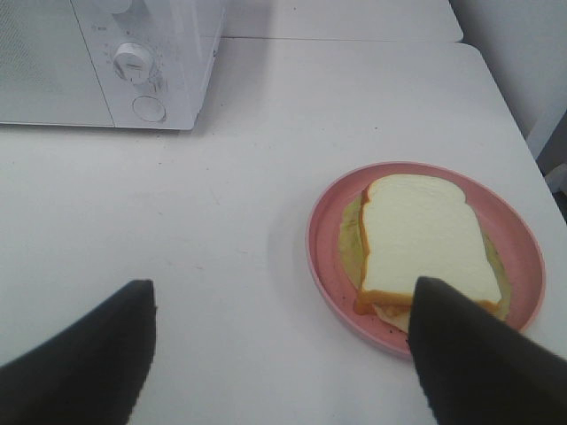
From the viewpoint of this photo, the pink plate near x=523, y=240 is 0.407 metres away.
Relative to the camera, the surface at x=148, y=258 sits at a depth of 0.422 metres.
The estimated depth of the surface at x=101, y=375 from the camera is 0.087 metres.
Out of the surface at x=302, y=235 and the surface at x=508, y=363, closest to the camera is the surface at x=508, y=363.
